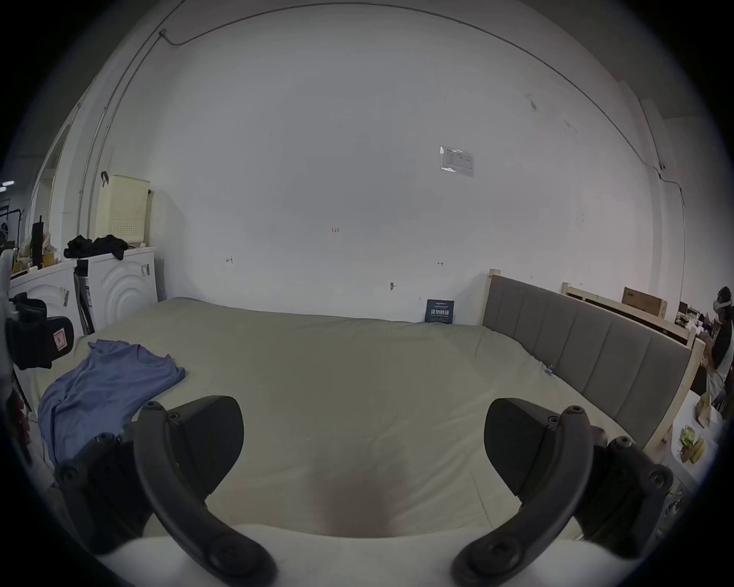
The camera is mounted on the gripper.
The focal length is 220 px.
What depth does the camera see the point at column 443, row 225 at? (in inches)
45.3 inches
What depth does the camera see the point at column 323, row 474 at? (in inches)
11.7 inches
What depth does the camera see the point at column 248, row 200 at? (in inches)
41.8 inches
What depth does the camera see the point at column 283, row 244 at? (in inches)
44.4 inches
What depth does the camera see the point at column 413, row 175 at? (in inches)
42.7 inches
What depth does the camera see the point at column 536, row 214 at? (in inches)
45.3 inches
